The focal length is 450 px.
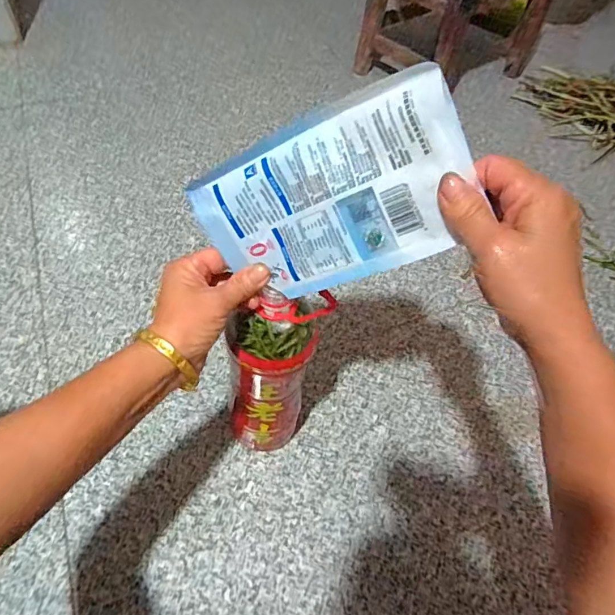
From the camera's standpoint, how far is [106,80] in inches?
42.15

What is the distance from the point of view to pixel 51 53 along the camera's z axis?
1.111 m

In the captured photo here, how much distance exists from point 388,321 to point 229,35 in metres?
1.001

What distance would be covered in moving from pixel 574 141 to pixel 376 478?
37.73 inches

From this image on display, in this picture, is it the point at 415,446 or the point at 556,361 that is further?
the point at 415,446

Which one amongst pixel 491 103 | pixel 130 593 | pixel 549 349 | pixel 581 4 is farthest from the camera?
pixel 581 4

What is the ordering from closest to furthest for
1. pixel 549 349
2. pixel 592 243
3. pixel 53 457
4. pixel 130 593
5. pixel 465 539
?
pixel 549 349, pixel 53 457, pixel 130 593, pixel 465 539, pixel 592 243

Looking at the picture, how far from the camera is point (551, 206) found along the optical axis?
0.794 feet

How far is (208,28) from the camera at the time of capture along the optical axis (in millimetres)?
1254

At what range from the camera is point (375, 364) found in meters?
0.699

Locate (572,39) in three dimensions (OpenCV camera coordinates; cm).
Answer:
(87.4, -88.7, 150.1)

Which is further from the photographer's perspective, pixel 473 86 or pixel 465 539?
pixel 473 86

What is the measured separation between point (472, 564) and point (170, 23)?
4.667ft

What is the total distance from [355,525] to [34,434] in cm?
42.4

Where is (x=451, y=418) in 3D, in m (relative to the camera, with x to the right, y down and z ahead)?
(0.204, 0.157, 0.668)

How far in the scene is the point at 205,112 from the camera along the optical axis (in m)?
1.026

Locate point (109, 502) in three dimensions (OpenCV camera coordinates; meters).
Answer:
(-0.241, 0.235, 0.554)

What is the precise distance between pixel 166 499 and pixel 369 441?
271mm

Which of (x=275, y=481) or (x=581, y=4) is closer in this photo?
(x=275, y=481)

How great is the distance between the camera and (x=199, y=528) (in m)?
0.551

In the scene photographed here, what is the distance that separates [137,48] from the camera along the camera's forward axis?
114.8 cm

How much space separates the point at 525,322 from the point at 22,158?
3.267ft

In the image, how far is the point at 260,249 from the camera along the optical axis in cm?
35.6
